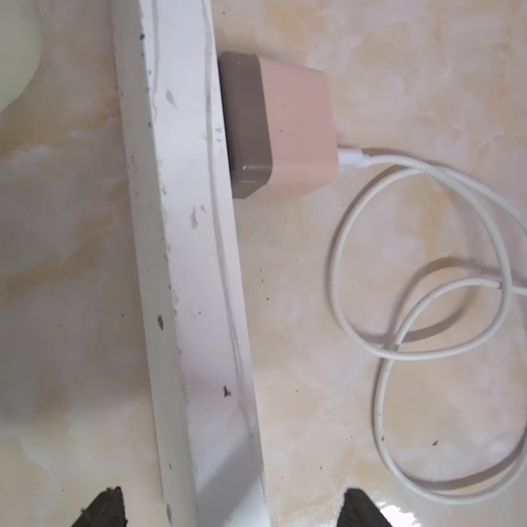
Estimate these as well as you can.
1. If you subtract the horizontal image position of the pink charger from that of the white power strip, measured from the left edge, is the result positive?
no
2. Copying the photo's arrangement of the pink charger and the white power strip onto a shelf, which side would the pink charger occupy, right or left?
right
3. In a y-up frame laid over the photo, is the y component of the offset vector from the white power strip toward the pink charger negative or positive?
positive
